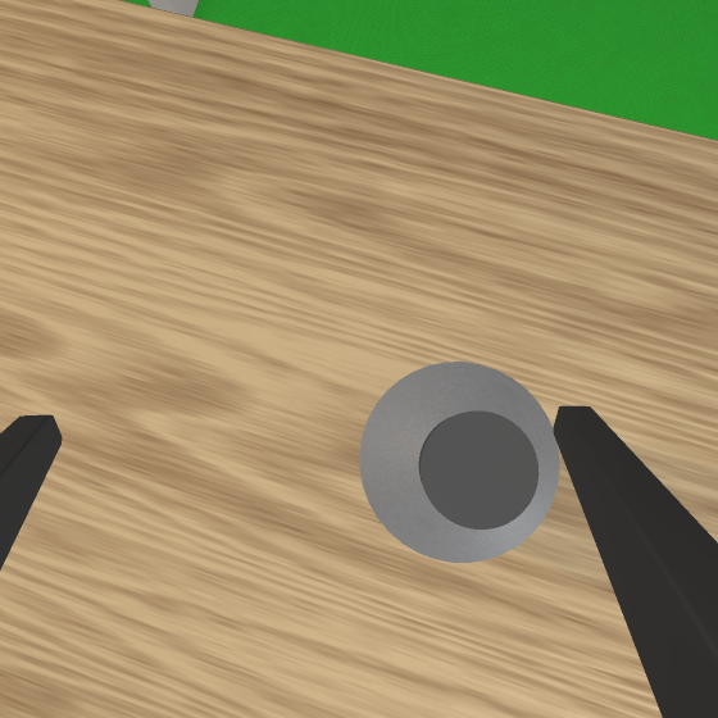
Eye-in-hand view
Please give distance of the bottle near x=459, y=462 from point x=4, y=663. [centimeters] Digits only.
32.2
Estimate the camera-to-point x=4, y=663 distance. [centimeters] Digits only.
31.7
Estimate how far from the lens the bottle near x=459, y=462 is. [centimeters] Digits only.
14.3
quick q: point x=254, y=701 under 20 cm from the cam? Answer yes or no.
No
